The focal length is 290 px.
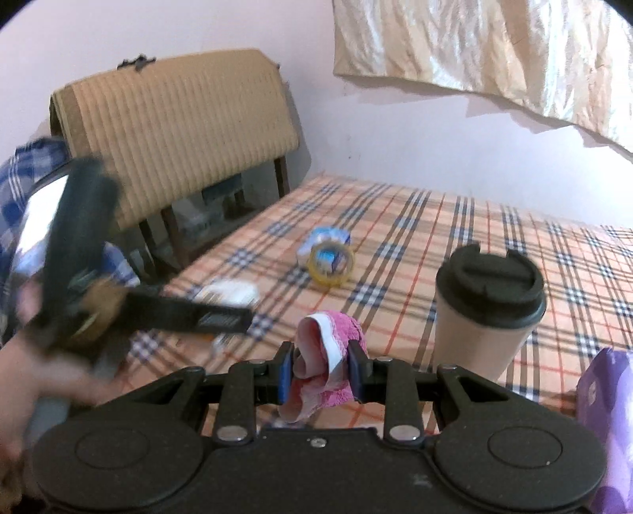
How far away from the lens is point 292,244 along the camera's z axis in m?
0.446

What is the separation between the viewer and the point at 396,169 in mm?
1006

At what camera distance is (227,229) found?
124.9cm

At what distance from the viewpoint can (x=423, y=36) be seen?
64.6 cm

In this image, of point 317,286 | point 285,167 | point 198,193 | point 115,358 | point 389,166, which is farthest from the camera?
point 198,193

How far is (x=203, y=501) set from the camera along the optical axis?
0.119 ft

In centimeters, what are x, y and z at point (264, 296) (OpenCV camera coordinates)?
(-6.8, 2.3, 35.8)

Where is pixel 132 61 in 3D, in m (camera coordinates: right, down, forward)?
(-0.555, -0.644, 0.560)

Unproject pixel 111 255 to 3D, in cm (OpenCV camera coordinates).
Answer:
(-51.3, -5.6, 59.6)

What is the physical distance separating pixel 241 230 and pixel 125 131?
453mm

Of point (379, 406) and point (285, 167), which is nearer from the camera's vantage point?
point (379, 406)

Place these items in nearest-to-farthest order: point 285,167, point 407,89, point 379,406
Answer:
1. point 379,406
2. point 407,89
3. point 285,167

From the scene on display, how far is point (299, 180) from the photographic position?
124.8 cm

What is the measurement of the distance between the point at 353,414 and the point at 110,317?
0.648 feet

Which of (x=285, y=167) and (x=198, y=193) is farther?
(x=198, y=193)

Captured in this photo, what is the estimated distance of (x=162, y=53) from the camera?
1.085 m

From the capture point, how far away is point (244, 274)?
0.394 m

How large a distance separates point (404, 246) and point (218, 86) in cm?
72.6

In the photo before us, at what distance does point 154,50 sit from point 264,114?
1.010 meters

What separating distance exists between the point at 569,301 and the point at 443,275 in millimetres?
266

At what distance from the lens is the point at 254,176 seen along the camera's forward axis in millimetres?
1321

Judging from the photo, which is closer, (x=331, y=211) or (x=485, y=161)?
(x=331, y=211)

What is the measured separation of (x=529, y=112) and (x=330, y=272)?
85.9 cm
